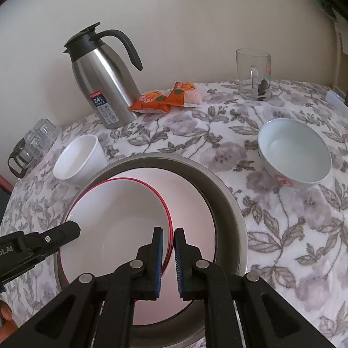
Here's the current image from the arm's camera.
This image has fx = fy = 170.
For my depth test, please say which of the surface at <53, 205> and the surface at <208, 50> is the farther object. That would be the surface at <208, 50>.
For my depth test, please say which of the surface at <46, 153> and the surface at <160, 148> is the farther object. That would be the surface at <46, 153>.
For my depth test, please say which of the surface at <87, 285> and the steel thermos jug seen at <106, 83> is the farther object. That would be the steel thermos jug seen at <106, 83>.
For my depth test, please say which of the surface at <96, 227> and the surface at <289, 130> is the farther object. That would be the surface at <289, 130>.
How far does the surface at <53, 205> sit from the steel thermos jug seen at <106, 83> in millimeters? My estimate is 304 mm.
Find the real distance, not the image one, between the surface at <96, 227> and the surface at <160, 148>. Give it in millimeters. approx 192 mm
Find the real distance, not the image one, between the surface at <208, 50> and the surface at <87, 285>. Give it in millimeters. About 535 mm.
